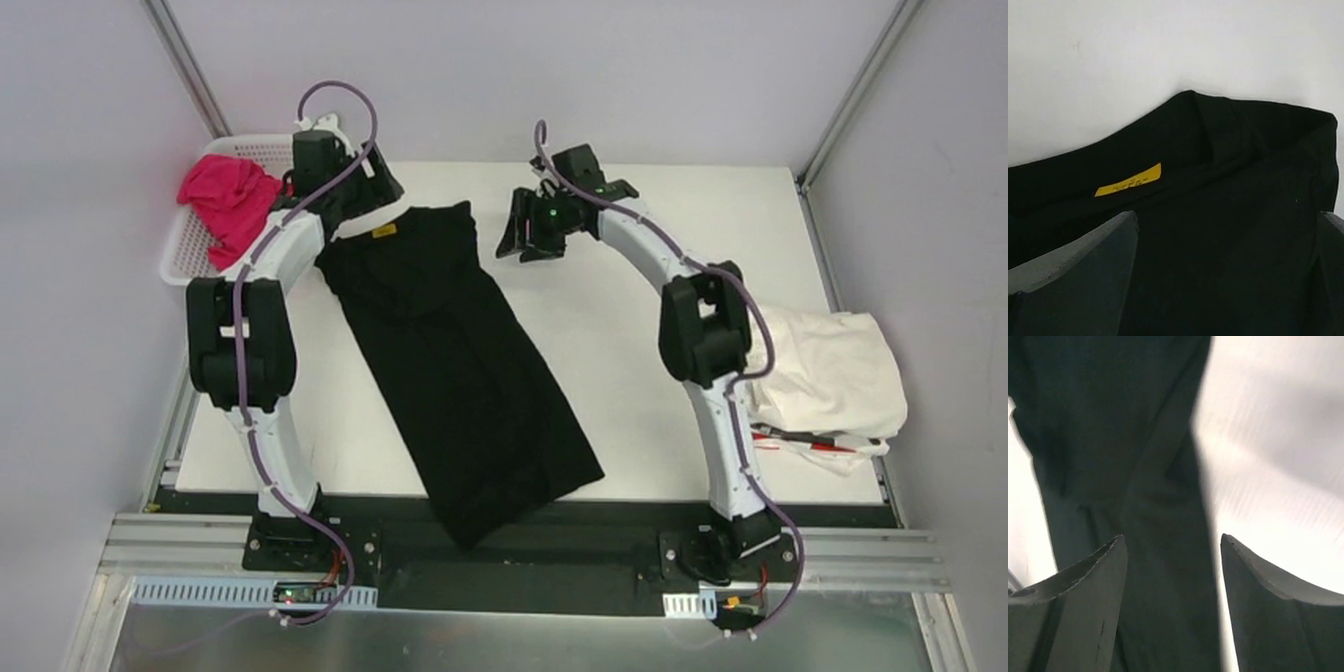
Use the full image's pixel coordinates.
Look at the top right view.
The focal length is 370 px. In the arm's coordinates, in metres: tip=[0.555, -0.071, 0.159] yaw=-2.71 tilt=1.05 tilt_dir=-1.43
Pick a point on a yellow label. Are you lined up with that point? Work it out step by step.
Yellow label: pixel (1128, 181)
Spot straight below the gripper: (1151, 217)
Offset right in the picture ≈ -0.016 m
Offset up in the picture ≈ 0.025 m
Picture right, in the arm's axes = (cos(yaw), sin(yaw)) = (cos(-2.71), sin(-2.71)) = (-0.908, -0.418)
Picture up, in the arm's axes = (-sin(yaw), cos(yaw)) = (0.418, -0.908)
Move = offset right × picture right + offset up × picture up = -0.016 × (-0.908, -0.418) + 0.025 × (0.418, -0.908) = (0.025, -0.016) m
Target = tip + move = (0.555, -0.071) + (0.025, -0.016) = (0.580, -0.087) m
Length of the move = √(0.025² + (-0.016)²) = 0.030 m
Lined up (within 0.02 m)? 0.030 ≥ 0.02, so no
